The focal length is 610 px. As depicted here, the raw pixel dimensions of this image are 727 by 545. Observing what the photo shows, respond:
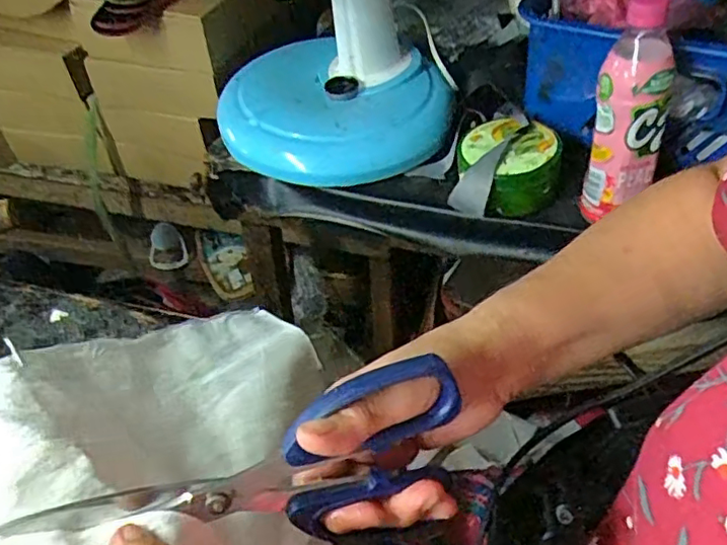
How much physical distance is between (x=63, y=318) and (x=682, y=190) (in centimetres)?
42.3

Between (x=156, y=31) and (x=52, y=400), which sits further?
(x=156, y=31)

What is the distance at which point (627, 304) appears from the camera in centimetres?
33.2

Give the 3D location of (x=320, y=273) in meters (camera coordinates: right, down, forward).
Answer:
(-0.078, 0.001, 1.121)

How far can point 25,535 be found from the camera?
9.11 inches

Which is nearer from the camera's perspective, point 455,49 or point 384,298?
point 455,49

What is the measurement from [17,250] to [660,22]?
1.32 meters

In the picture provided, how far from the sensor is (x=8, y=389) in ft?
0.94

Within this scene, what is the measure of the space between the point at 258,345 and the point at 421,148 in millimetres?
377

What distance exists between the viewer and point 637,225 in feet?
1.14

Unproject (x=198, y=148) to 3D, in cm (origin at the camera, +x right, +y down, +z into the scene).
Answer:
(-27.1, -20.4, 100.2)

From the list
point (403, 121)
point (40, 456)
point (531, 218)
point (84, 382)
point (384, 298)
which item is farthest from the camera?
point (384, 298)

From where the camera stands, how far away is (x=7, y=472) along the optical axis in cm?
25.1

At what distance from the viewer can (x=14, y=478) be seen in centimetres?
25.0

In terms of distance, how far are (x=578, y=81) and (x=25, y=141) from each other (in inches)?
36.99

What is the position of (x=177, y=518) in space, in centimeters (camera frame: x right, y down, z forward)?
(-7.5, 9.9, 24.6)

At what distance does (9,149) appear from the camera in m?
1.12

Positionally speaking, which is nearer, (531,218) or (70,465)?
(70,465)

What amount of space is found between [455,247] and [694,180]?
12.64 inches

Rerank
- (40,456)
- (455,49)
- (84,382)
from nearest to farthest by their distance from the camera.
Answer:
(40,456) → (84,382) → (455,49)

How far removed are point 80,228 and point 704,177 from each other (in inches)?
49.64

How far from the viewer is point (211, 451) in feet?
1.12

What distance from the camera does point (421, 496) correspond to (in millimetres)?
272
